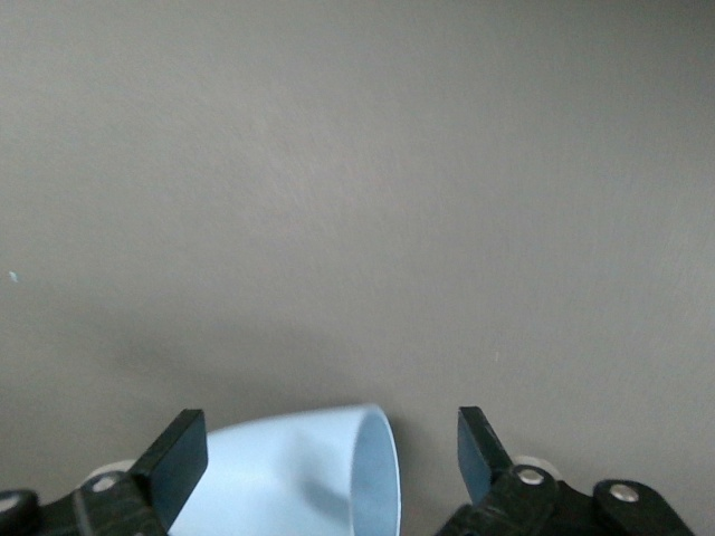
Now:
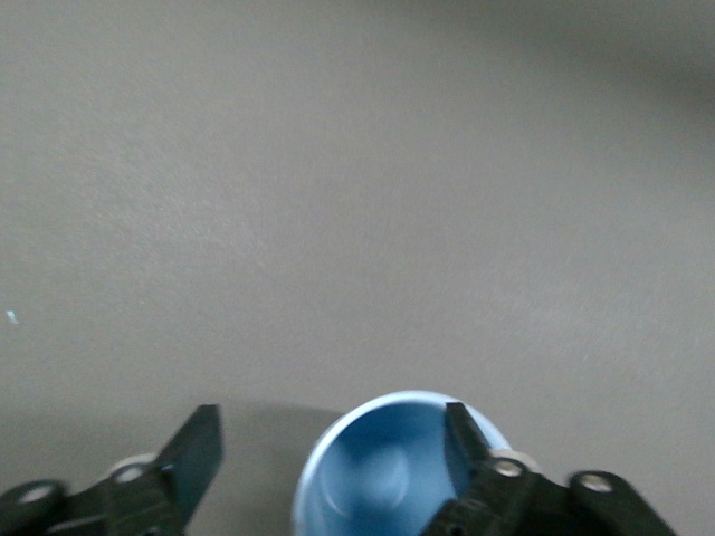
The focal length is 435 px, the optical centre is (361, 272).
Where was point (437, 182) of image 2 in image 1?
[349, 152]
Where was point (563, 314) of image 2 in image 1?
[478, 300]
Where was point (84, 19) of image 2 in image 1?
[62, 26]
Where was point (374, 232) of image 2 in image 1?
[280, 208]
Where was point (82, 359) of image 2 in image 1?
[55, 314]
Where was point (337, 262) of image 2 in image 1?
[244, 239]
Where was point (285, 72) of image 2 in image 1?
[213, 49]
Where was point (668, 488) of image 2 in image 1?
hidden
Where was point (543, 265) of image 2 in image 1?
[461, 242]
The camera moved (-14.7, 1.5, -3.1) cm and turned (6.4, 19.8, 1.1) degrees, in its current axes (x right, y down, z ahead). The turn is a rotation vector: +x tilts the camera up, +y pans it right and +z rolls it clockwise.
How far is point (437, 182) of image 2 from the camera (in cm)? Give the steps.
Same point in image 1: (349, 152)
Lens distortion: small
With the camera's turn undone = (349, 152) rotated by (-6.4, -19.8, -1.1) degrees = (191, 198)
Shift in x = 191 − 437 = -246 px
Pixels from centre = 191 − 361 = -170 px
Depth = (focal length × move right − pixels from centre × move ahead) ÷ shift = (435 × (-14.7) − (-170) × (-3.1)) ÷ (-246) = (-6394.5 − 527) ÷ (-246) = -6921.5 ÷ (-246) = 28.1 cm
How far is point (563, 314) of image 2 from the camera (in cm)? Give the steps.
Same point in image 1: (478, 300)
Lens distortion: small
With the camera's turn undone = (478, 300) rotated by (-6.4, -19.8, -1.1) degrees = (326, 347)
Shift in x = 326 − 563 = -237 px
Pixels from centre = 326 − 361 = -35 px
Depth = (focal length × move right − pixels from centre × move ahead) ÷ shift = (435 × (-14.7) − (-35) × (-3.1)) ÷ (-237) = (-6394.5 − 108.5) ÷ (-237) = -6503 ÷ (-237) = 27.4 cm
